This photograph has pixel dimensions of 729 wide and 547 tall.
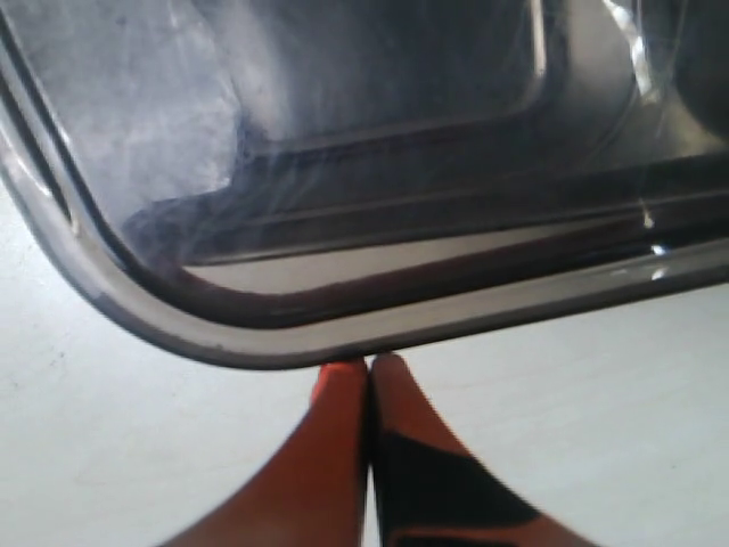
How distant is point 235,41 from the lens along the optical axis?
16.7 centimetres

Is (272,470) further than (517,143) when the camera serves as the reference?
No

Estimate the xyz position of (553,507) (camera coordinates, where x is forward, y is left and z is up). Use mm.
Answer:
(206, -69, -94)

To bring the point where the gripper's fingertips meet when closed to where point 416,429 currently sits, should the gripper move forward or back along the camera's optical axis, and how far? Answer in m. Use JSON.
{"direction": "back", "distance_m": 0.035}

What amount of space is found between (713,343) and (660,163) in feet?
0.202

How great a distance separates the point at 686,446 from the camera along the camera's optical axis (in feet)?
0.631

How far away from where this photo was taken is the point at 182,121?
177 mm

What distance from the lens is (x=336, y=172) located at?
17.5 centimetres

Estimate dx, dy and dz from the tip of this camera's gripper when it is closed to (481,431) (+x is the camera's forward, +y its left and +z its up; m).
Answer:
(0.079, -0.040, -0.033)

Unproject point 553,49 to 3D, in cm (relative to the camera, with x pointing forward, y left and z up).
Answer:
(15.8, -5.3, 5.6)

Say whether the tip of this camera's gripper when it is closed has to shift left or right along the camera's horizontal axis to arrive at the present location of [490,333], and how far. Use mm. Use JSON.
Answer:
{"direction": "right", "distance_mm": 41}

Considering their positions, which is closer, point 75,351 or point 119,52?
point 119,52

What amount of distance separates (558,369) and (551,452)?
0.033 m

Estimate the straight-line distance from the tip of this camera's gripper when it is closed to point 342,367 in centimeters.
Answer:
1.6

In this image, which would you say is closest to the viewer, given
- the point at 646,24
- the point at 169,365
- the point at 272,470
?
the point at 272,470

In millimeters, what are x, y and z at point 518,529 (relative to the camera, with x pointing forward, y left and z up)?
(60, -17, -30)

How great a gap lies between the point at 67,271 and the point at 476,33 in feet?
0.510

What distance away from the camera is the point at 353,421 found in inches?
3.45

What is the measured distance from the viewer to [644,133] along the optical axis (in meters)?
0.164

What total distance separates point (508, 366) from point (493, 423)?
2.3 cm

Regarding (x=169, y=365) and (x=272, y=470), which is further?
(x=169, y=365)

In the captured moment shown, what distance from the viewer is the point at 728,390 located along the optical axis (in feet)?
0.604

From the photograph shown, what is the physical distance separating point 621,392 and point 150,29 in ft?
0.619

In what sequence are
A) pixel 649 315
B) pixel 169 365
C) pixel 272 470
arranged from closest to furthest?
pixel 272 470, pixel 649 315, pixel 169 365

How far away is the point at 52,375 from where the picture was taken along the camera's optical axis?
0.695 ft

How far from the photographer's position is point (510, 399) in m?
0.194

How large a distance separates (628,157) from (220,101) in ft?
0.405
